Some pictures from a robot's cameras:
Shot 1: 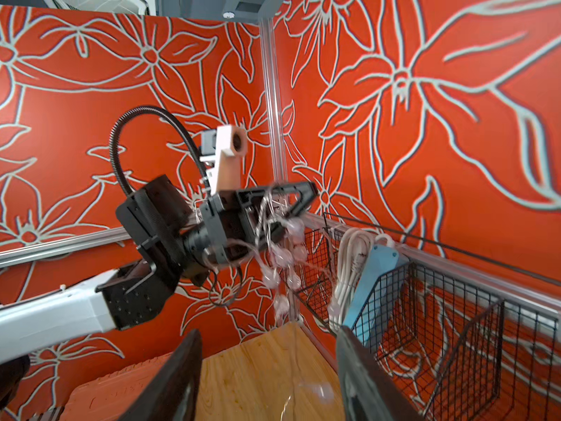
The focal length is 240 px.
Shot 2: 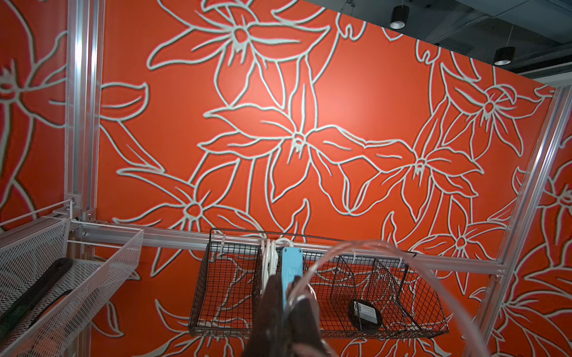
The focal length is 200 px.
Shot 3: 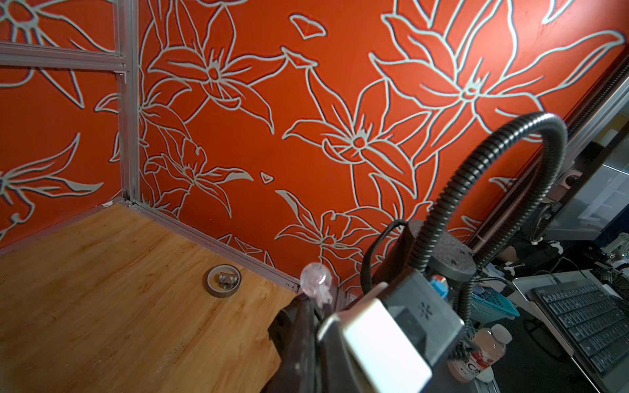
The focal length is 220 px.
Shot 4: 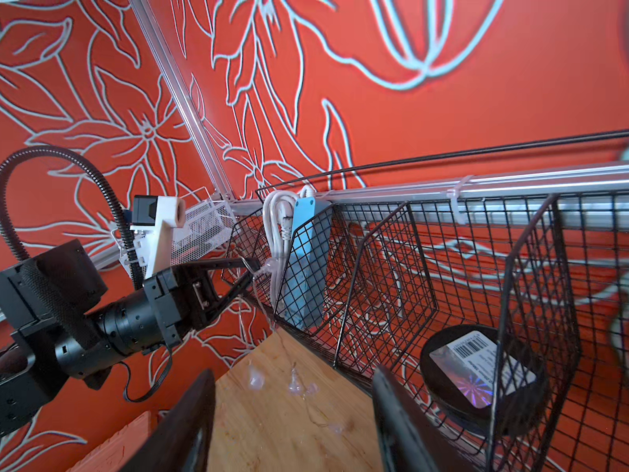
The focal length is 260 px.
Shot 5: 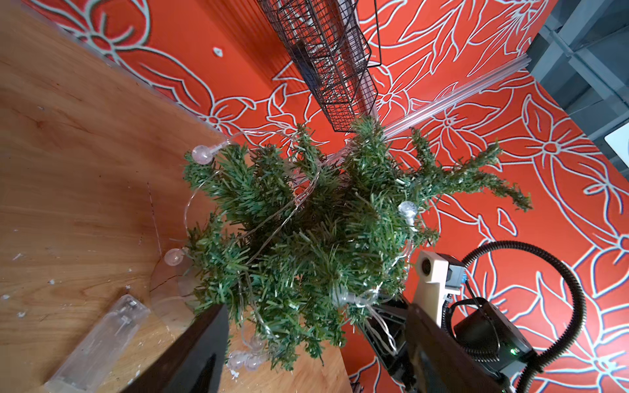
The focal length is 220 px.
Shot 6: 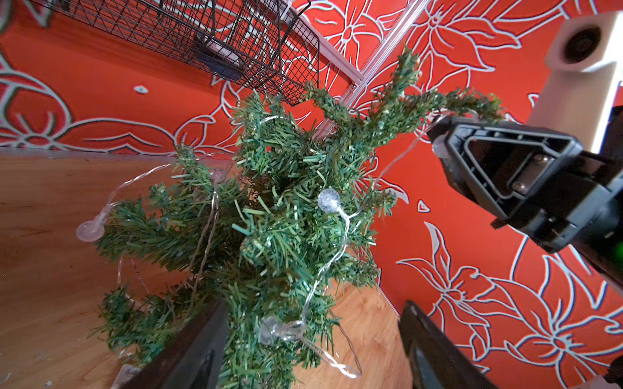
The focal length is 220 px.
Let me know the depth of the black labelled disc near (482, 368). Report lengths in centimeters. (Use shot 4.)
Roughly 21.7 cm.
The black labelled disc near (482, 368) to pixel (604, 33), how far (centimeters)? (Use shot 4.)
Estimated: 21.3 cm.
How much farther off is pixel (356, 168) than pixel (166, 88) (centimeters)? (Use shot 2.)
It's 12.5 cm deeper.
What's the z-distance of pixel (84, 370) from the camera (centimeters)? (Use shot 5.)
Estimated at 20.1 cm.
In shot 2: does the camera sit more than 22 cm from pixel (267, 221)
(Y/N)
Y
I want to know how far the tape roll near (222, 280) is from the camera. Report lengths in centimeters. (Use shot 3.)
It's about 60.2 cm away.
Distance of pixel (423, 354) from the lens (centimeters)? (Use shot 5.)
Maybe 7.4 cm.
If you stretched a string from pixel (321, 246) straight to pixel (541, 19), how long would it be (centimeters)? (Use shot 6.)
The distance is about 78.0 cm.
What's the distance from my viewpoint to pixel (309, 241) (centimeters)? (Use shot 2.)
The depth is 54.2 cm.
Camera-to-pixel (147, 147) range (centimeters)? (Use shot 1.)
Looks like 62.9 cm.
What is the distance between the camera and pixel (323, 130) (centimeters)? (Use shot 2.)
That's 49.2 cm.
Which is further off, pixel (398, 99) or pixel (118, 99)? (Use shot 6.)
That's pixel (118, 99).
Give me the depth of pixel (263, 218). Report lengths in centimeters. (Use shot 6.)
About 14.1 cm from the camera.
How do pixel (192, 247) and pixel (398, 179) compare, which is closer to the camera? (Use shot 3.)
It's pixel (398, 179).
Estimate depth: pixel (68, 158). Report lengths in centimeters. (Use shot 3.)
I'd estimate 56.0 cm.
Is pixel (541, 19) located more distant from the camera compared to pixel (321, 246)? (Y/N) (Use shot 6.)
Y
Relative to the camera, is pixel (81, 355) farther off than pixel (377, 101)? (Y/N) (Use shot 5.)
N
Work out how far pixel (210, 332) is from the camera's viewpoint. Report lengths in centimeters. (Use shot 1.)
Pixel (210, 332) sits about 80.3 cm away.
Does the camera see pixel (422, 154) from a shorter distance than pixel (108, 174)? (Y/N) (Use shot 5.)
Y
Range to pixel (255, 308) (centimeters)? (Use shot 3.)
It's about 58.7 cm away.
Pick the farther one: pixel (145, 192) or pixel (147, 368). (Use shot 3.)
It would be pixel (145, 192).
